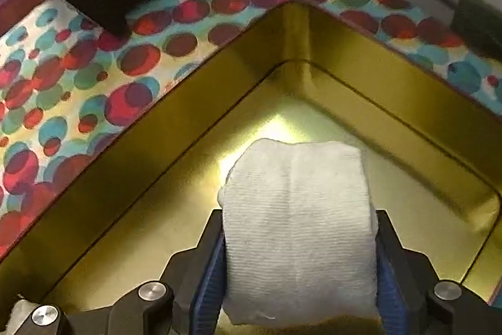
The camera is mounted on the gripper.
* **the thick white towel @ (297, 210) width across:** 0.043 meters
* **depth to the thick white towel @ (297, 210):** 0.106 meters
